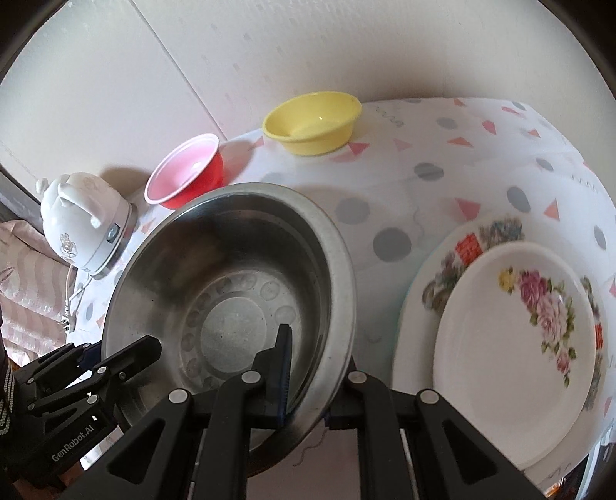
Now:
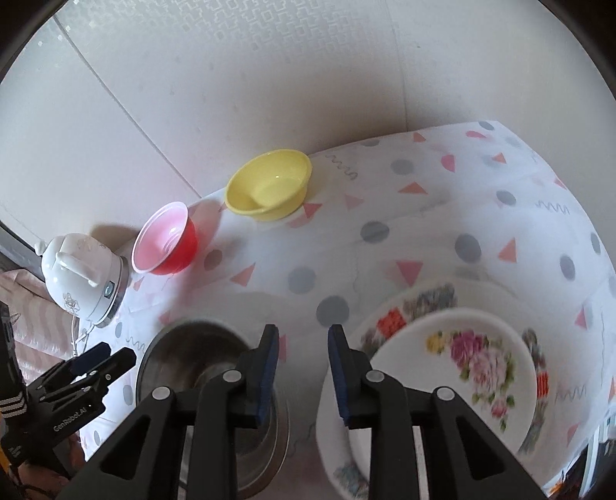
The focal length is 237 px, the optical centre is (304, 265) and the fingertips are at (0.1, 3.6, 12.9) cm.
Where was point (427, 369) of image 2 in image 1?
[500, 309]
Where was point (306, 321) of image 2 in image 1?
[362, 253]
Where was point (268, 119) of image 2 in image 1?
[312, 64]
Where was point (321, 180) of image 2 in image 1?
[366, 125]
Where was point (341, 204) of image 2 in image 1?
[389, 146]
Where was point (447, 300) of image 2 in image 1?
[516, 234]
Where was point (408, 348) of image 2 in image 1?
[485, 284]
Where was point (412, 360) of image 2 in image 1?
[486, 297]
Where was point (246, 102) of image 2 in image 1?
[291, 44]
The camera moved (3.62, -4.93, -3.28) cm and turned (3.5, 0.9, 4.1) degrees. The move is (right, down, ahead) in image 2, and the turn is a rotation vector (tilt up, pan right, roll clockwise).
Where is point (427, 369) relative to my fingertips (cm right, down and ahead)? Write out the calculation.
Match in image 1: (500, 309)
Lens distortion: too large to triangulate
Depth ~ 14.2 cm
Right of the camera ~ 8.9 cm
Down from the camera ~ 7.5 cm
Offset = (right, down, depth) - fingertips = (8.9, 7.5, 14.2) - (0.1, 3.6, 12.9) = (8.8, 3.9, 1.3) cm
Would closing now pinch that exact spot? no
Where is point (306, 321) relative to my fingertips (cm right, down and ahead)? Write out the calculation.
Match in image 1: (362, 253)
Lens distortion: small
Corrected for the turn = (362, 253) rotated by (-3.5, -0.9, -4.1) degrees = (357, 264)
Disparity in y = 264 - 321 = -57 px
Pixels from centre = 264 - 265 = -1 px
Depth = (focal length * move down - pixels from centre * move ahead) / disparity = (237 * (-4.93) - (-1) * (-3.28)) / (-57) = (-1168.41 - 3.28) / (-57) = -1171.69 / (-57) = 20.6 cm
Right of the camera = (x - centre x) * depth / focal length = (306 - 304) * 20.6 / 237 = 0.2 cm
Down from the camera = (y - centre y) * depth / focal length = (321 - 265) * 20.6 / 237 = 4.9 cm
Offset = (right, down, depth) - fingertips = (0.2, 4.9, 20.6) - (0.1, 3.6, 12.9) = (0.1, 1.3, 7.7) cm
Would closing now pinch that exact spot? no
